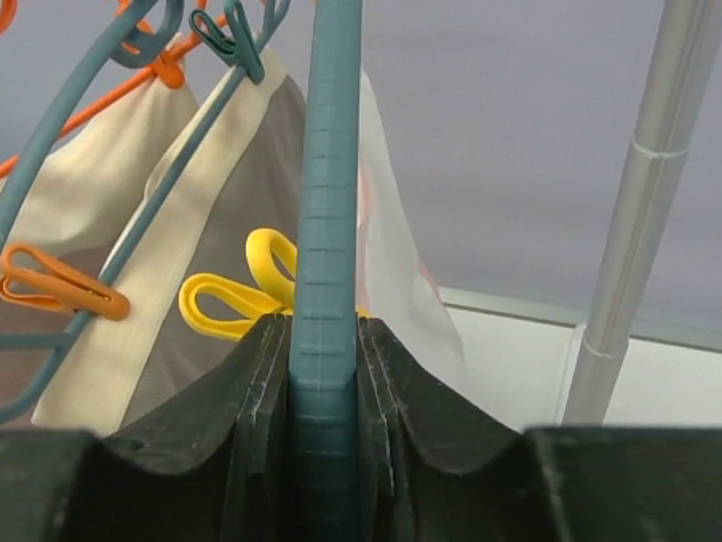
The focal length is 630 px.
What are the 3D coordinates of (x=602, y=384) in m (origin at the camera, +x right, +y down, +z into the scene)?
(0.137, 0.064, 0.367)

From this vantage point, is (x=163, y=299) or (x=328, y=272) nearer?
(x=328, y=272)

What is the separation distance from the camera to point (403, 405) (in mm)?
89

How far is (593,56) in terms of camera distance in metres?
0.460

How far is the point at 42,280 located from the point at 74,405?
55mm

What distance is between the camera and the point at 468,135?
21.39 inches

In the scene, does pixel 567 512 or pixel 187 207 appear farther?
pixel 187 207

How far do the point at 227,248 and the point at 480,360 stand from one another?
1.181ft

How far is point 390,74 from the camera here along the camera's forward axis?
51.6 centimetres

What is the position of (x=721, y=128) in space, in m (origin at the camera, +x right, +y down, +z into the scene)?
(0.272, -0.108, 0.484)

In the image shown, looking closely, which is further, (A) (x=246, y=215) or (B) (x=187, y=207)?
(A) (x=246, y=215)

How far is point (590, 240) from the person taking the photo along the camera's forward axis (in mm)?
602

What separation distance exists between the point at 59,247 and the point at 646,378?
529 mm

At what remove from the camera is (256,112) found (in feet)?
1.265

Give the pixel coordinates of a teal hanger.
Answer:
[328, 99]

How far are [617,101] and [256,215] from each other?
293 mm

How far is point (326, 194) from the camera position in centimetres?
12.0

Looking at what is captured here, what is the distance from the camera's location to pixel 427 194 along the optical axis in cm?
61.1
